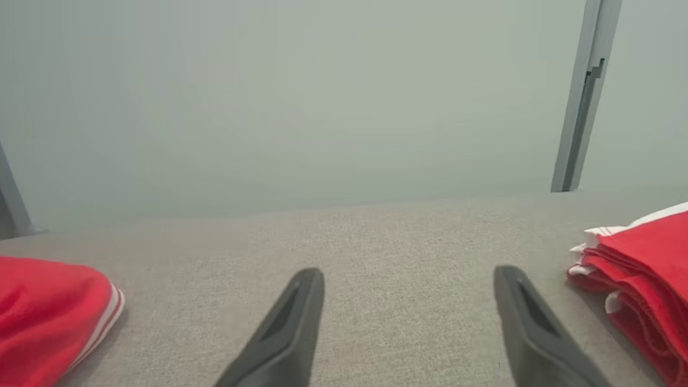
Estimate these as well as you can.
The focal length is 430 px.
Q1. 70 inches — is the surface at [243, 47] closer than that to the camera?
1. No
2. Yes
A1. 2

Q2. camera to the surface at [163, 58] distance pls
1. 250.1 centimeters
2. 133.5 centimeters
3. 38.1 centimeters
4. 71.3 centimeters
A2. 4

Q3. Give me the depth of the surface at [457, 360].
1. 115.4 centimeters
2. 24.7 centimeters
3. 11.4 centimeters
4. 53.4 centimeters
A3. 2

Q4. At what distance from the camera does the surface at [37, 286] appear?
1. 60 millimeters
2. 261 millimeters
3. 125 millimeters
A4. 2

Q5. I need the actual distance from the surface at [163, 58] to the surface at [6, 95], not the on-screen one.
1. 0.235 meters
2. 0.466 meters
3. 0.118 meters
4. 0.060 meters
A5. 1

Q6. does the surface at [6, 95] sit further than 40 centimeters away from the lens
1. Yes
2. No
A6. 1

